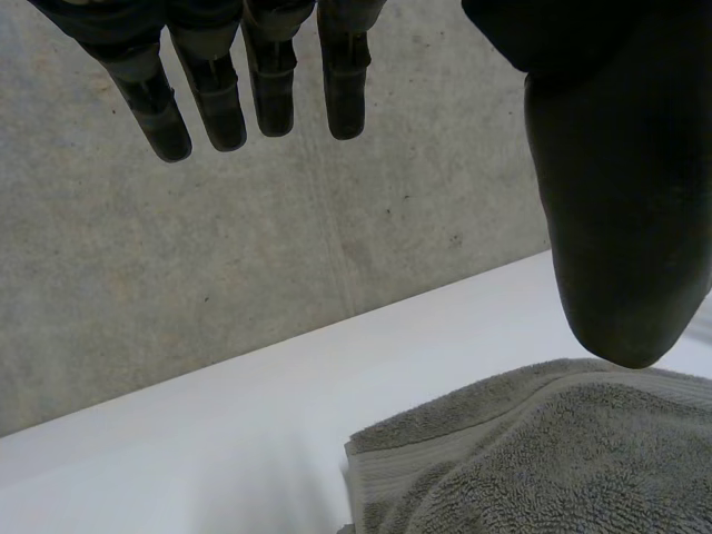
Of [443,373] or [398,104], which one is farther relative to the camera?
[398,104]

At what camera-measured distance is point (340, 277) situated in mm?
706

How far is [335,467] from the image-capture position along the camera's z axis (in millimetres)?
392

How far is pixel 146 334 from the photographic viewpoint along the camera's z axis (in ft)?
2.047

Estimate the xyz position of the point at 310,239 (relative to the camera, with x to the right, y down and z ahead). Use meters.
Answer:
(-0.072, -0.048, 0.678)

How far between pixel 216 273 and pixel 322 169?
0.724 ft

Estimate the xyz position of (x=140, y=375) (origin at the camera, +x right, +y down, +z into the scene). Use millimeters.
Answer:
(-314, 152, 631)

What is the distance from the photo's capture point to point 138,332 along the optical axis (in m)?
0.620

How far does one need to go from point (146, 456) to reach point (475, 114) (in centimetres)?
68.4

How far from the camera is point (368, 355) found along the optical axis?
0.587m

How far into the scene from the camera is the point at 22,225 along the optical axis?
552mm

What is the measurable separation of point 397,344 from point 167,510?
330 mm

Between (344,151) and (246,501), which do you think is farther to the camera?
(344,151)

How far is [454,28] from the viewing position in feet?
2.272

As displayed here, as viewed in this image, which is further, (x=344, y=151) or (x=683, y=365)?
(x=344, y=151)

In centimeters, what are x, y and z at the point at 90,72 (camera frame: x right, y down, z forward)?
(-33.6, -25.0, 54.6)

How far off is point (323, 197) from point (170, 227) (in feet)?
0.735

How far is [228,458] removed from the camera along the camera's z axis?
0.435m

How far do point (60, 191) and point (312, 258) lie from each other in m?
0.347

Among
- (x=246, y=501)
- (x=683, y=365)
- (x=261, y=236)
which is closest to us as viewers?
(x=246, y=501)

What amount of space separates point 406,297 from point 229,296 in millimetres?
292

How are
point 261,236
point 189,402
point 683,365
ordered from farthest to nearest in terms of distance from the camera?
point 261,236
point 189,402
point 683,365

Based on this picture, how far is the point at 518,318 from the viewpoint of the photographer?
1.962ft
